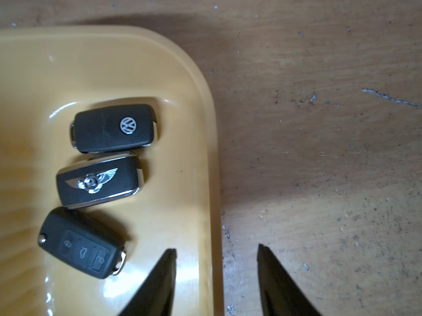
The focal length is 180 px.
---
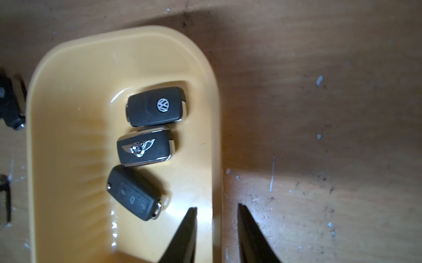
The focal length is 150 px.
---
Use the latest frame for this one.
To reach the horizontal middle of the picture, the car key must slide right.
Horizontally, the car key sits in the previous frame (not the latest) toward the left.
